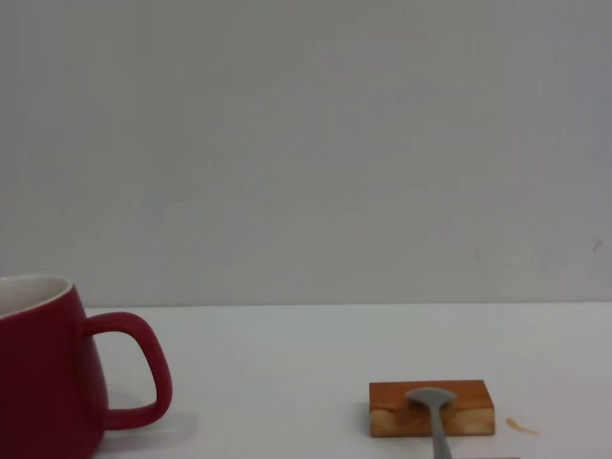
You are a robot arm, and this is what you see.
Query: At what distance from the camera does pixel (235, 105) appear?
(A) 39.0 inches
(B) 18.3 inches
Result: (B)
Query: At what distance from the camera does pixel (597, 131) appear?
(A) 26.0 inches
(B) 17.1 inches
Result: (B)
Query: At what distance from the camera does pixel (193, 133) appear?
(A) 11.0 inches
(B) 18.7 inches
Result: (B)
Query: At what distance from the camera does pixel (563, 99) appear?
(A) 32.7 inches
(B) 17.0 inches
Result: (B)
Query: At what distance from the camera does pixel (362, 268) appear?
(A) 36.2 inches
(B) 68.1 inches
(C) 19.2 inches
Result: (C)
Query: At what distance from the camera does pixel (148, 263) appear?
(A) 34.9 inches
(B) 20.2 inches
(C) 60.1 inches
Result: (B)
